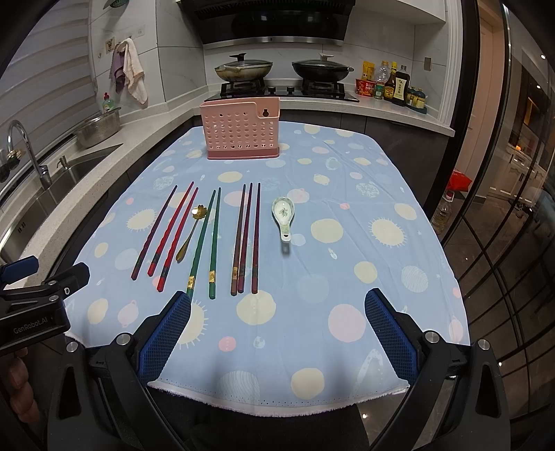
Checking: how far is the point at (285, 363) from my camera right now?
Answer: about 19.1 cm
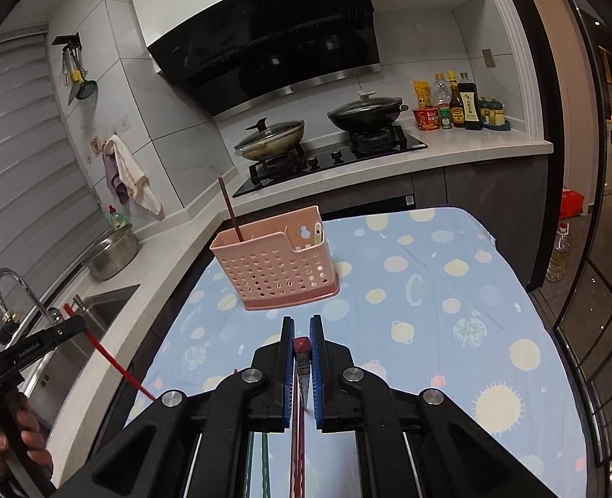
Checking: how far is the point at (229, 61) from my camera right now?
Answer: about 86.6 cm
